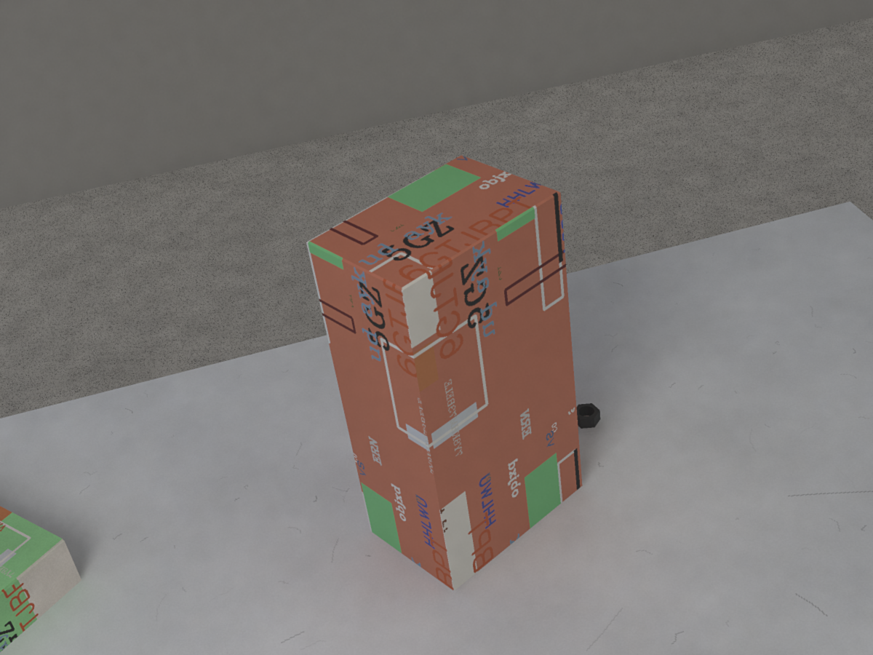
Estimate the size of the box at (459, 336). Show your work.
Real size ≈ 18.5 cm
Opposite edges: (424, 176), (507, 547)
Size in the image = √((507 - 424)² + (547 - 176)²) = 380 px
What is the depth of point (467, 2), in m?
2.830
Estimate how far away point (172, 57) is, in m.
2.738
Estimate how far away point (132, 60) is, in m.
2.720
